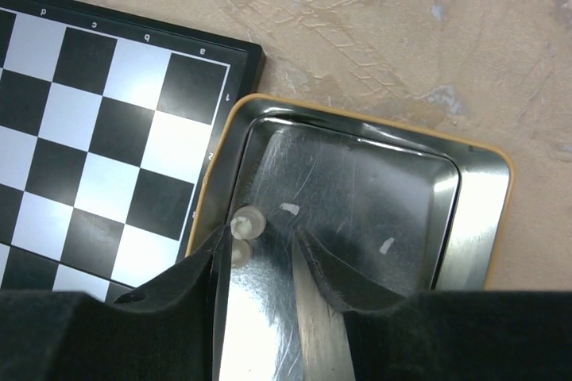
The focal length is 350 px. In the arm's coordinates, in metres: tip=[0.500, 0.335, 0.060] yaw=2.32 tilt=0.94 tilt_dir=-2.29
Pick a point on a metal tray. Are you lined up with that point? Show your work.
Metal tray: at (395, 190)
Where the gripper would land if lowered straight down: (271, 226)
Gap right in the picture ≈ 0.065 m
Gap up in the picture ≈ 0.019 m
Picture right, in the arm's axes = (cos(yaw), sin(yaw)) = (cos(2.32), sin(2.32)) = (-0.681, 0.732)
Picture up, in the arm's axes = (-sin(yaw), cos(yaw)) = (-0.732, -0.681)
Move = gap right × picture right + gap up × picture up = 0.065 × (-0.681, 0.732) + 0.019 × (-0.732, -0.681) = (-0.058, 0.035) m
Goal = tip + move = (0.500, 0.335) + (-0.058, 0.035) = (0.442, 0.370) m
Length of the move = √((-0.058)² + 0.035²) = 0.068 m
Lined up (within 0.02 m)? 0.068 ≥ 0.02, so no
